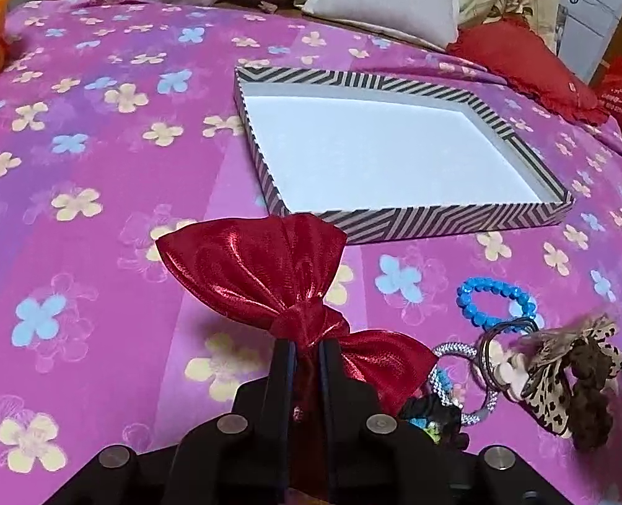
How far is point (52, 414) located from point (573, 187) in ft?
1.997

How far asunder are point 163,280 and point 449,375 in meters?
0.188

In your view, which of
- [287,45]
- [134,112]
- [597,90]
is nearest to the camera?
[134,112]

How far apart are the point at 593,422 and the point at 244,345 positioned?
241 mm

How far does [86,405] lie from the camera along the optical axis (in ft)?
0.535

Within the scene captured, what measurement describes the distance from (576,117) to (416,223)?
0.673 meters

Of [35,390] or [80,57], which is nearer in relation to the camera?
[35,390]

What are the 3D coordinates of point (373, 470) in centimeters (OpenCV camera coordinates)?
(1.3, 4.4, 6.8)

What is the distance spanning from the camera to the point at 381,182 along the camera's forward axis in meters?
0.330

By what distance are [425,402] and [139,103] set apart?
14.49 inches

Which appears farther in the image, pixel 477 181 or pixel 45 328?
pixel 477 181

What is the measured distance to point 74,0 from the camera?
1.833ft

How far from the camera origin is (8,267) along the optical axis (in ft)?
0.654

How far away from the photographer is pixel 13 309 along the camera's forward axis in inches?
7.19

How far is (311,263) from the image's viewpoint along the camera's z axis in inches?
5.39

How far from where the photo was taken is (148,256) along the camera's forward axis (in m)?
0.233

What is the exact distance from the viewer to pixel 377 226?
0.262 metres

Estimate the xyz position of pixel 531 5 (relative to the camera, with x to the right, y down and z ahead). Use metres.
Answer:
(0.642, -0.718, 0.796)

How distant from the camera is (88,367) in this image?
17.6 cm

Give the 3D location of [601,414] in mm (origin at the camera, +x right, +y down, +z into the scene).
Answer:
(200, 111, 188)

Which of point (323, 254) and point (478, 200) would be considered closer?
point (323, 254)

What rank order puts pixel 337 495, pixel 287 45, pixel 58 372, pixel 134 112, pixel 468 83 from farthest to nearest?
pixel 468 83, pixel 287 45, pixel 134 112, pixel 58 372, pixel 337 495

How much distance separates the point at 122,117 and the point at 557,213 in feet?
1.487
